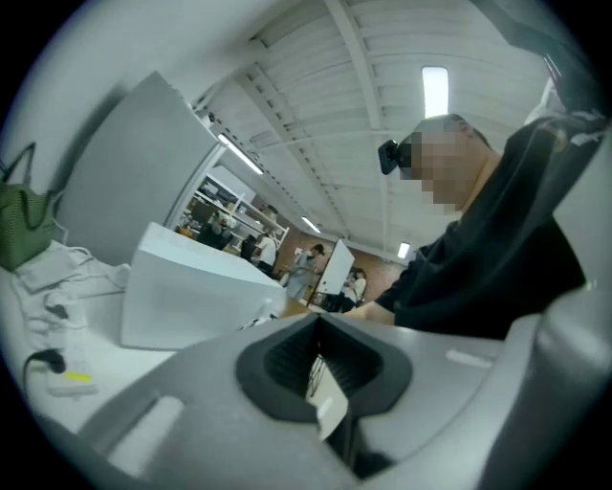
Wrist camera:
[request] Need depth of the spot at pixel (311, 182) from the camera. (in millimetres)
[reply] The depth is 2834 millimetres.
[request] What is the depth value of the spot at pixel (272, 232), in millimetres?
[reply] It's 4561 millimetres away.
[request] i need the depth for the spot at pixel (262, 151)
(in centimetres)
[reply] 271.5 centimetres, roughly.
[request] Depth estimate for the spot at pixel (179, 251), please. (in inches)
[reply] It's about 11.7 inches away.
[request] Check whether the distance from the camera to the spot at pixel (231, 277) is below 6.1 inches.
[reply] No
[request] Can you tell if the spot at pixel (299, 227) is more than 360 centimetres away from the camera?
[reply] Yes
